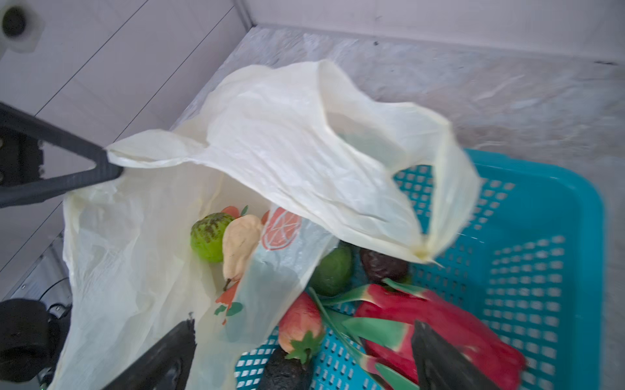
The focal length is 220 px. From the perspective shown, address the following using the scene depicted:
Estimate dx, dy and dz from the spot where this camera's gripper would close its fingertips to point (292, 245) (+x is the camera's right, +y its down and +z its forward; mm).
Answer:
(-13, -11, 116)

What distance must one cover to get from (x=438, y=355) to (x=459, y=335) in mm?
134

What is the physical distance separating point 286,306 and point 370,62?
46.0 cm

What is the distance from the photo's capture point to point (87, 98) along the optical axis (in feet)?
1.590

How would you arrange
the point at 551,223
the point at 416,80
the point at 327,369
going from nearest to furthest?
the point at 551,223, the point at 327,369, the point at 416,80

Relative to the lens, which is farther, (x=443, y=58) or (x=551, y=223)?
(x=443, y=58)

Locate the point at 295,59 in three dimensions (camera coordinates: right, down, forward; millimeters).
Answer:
(-24, -319, 524)

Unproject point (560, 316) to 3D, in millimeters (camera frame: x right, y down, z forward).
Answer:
(194, 80, 165)

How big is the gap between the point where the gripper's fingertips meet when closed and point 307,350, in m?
0.166

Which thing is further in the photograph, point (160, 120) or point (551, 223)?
point (160, 120)

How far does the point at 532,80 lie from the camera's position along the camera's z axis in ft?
1.100

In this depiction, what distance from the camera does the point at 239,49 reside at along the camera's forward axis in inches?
24.61

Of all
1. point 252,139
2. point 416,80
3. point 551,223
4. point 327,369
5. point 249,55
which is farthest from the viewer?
point 249,55

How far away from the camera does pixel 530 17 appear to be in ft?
1.052

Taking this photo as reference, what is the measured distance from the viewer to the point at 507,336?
20.4cm

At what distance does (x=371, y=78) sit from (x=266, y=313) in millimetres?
430

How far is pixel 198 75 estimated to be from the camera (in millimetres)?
619

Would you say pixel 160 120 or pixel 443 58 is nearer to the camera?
pixel 443 58

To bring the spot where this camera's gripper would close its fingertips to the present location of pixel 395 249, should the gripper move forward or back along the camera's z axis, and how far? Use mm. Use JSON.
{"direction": "forward", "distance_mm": 28}

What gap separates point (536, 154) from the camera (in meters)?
0.289

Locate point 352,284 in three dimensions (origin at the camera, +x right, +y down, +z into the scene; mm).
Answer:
(60, 96, 276)

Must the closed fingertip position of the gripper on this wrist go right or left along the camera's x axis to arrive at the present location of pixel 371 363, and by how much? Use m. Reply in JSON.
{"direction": "right", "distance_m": 0.059}

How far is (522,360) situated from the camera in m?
0.163

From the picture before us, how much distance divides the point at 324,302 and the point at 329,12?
554mm

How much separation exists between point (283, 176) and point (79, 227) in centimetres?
18.6

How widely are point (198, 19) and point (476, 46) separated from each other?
62.7cm

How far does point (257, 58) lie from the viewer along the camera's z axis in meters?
0.582
